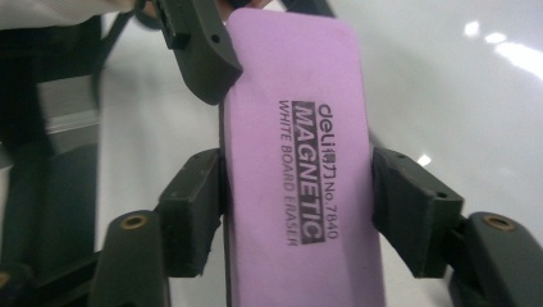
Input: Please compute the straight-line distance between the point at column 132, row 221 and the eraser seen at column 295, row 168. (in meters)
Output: roughly 0.050 m
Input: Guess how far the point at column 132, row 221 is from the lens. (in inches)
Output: Roughly 2.6 in from the viewpoint.
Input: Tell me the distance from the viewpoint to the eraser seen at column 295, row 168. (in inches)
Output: Roughly 3.6 in from the viewpoint.
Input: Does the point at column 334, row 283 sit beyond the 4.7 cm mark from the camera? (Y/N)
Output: Y
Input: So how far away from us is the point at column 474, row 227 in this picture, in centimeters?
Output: 6.2 cm from the camera.
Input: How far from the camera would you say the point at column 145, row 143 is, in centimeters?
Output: Estimated at 23.3 cm.
